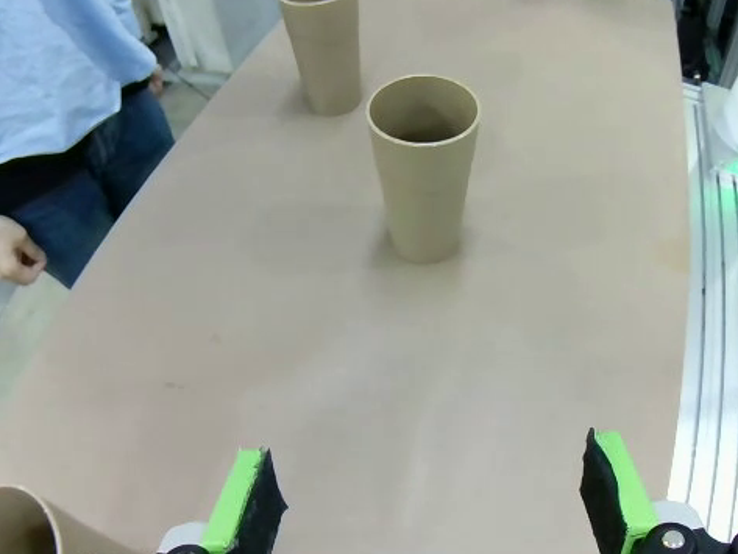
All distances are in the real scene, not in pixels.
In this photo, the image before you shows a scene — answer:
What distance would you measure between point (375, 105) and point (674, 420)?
36.0 cm

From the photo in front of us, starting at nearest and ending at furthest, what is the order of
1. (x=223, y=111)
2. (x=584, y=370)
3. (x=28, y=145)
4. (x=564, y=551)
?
(x=564, y=551) < (x=584, y=370) < (x=28, y=145) < (x=223, y=111)

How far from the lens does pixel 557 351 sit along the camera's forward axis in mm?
467

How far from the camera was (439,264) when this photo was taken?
52.9 cm

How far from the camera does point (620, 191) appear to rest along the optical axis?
56.5 cm

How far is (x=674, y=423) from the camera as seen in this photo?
0.418 meters

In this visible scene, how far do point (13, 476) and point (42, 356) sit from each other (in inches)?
5.03

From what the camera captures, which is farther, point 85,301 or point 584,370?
point 85,301

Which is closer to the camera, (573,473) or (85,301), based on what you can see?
(573,473)

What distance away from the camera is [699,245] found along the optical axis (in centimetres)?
68.8

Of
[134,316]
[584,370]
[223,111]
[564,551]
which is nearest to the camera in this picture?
[564,551]

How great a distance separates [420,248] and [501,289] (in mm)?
83

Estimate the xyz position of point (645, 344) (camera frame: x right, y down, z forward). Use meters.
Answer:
(0.246, 0.059, 0.462)

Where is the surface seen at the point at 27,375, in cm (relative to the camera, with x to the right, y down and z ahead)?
(-34.5, 9.8, 49.3)

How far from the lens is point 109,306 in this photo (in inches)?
20.93

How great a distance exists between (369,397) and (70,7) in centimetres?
56.2

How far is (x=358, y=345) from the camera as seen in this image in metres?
0.487

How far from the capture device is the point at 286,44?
0.771 m

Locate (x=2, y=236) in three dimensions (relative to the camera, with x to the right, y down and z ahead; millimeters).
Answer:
(-457, -52, 602)

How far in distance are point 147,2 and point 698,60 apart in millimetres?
2425

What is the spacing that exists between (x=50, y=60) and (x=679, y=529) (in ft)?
2.373

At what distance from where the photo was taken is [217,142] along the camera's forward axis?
0.659m
